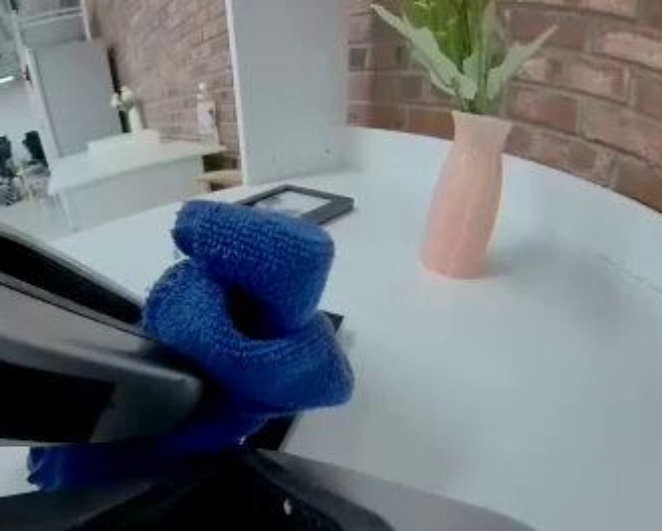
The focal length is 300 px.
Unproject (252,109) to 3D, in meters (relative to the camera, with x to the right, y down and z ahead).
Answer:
(-0.107, -0.240, 0.431)

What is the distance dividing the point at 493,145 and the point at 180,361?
247mm

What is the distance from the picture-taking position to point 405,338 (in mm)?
194

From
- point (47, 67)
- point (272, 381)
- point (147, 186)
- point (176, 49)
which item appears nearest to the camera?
point (272, 381)

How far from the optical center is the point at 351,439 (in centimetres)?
13.0

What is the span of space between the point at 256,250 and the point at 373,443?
0.359 feet

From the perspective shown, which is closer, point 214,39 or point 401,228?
point 401,228

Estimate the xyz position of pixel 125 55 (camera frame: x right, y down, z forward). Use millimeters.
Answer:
(-1153, -1366, 1414)

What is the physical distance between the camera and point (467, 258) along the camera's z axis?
0.26m

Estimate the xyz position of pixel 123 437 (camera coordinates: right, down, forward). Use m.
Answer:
(-0.060, 0.052, 0.068)

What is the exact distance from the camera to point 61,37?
1624 millimetres

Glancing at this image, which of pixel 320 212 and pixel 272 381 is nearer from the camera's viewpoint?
pixel 272 381

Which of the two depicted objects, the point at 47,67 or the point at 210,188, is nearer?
the point at 210,188

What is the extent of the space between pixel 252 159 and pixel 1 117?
19.187 ft

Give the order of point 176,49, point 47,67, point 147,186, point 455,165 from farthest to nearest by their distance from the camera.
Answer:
point 47,67 > point 176,49 > point 147,186 > point 455,165

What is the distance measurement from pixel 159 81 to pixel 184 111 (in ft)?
0.99

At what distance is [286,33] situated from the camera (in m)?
0.42

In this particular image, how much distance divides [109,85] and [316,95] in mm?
2065

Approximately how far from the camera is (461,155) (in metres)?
0.23

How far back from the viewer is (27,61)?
1152 millimetres

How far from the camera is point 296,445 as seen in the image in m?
0.12

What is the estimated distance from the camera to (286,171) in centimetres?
52.4

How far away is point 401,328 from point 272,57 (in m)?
0.44
